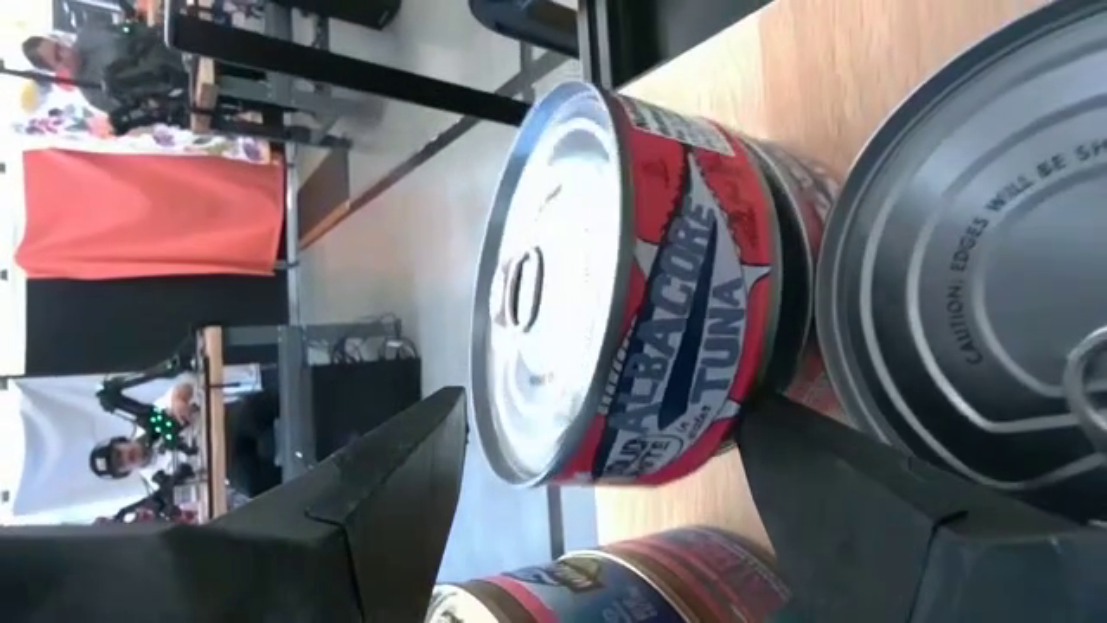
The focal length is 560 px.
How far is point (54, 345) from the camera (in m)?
3.476
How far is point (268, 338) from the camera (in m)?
2.593
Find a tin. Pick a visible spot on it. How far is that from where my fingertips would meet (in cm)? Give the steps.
Where the fingertips would meet: pixel (609, 415), depth ≈ 11.0 cm
Tin: pixel (628, 296), depth ≈ 9.0 cm
Forward = object depth - fingertip depth = 9.0 - 11.0 = -2.0 cm
Right of the fingertips ≈ 0.1 cm
Down from the fingertips ≈ -2.2 cm
Straight-line distance = √(forward² + right² + down²) = √((-2.0)² + 0.1² + (-2.2)²) = 3.0 cm
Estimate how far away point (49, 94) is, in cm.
326.7
